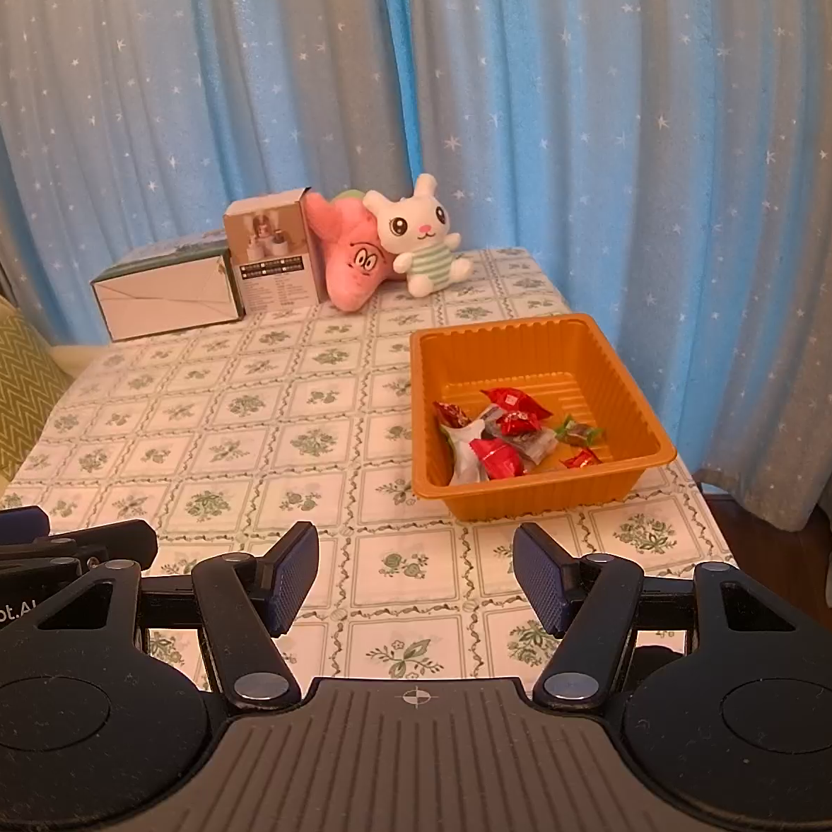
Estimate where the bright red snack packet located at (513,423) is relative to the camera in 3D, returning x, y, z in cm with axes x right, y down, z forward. (9.4, 1.5, 49.7)
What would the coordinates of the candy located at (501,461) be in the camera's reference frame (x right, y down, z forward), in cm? (7.3, 4.6, 44.1)
